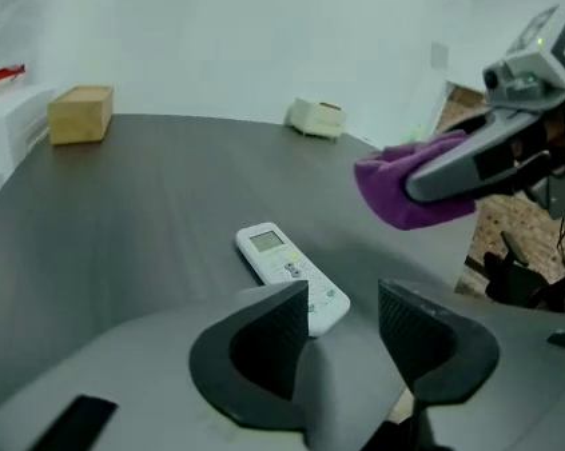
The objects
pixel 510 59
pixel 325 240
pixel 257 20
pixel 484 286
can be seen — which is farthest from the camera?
pixel 484 286

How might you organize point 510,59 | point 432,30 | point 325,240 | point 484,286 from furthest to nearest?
point 484,286
point 432,30
point 325,240
point 510,59

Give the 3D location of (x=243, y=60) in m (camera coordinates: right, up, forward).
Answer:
(-0.163, 0.534, 0.551)

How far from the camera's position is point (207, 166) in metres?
0.370

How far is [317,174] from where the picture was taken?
17.54 inches

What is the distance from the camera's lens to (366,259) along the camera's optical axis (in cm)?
25.2

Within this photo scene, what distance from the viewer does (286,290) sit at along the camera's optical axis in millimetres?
94

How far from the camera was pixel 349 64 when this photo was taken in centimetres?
70.7

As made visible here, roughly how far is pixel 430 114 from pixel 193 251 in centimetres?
178.7

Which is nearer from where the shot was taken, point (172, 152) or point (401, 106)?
point (172, 152)

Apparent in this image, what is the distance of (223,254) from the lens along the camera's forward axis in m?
0.226

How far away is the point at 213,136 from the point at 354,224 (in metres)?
0.421

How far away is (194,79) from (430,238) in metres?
0.773

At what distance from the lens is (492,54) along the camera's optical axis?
0.579 m

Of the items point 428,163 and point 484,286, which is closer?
point 428,163

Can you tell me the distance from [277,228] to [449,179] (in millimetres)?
187

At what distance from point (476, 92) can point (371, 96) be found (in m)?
1.024

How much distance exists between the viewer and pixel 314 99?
0.765 metres

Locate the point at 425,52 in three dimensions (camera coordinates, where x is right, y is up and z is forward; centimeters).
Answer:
(92.7, 118.4, 82.4)

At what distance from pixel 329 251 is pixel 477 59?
1.824 metres

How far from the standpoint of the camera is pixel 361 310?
192mm

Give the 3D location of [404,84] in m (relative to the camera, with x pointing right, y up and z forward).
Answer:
(0.757, 0.914, 0.940)

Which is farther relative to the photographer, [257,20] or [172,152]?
[257,20]
